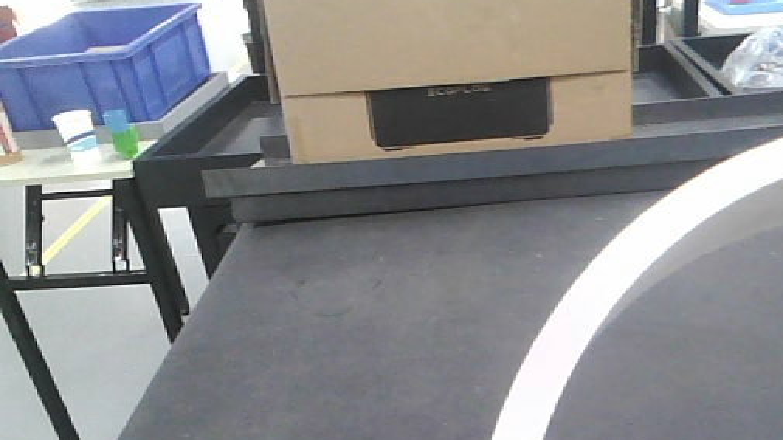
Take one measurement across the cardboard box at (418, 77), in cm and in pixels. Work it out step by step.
Actual span: about 46.2 cm
Edge pixels: (278, 77), (631, 77)
Span in the image = 631 - 278 = 353 px
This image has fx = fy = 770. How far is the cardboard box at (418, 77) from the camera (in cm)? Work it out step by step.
Distance from the camera = focal length * actual span / span in the image = 770 * 46.2 / 353 = 100.8 cm
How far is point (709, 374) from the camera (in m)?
0.69
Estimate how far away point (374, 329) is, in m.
0.81
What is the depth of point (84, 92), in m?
1.57
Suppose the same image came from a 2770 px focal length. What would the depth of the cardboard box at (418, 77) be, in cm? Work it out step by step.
Distance from the camera = focal length * actual span / span in the image = 2770 * 46.2 / 353 = 362.5 cm
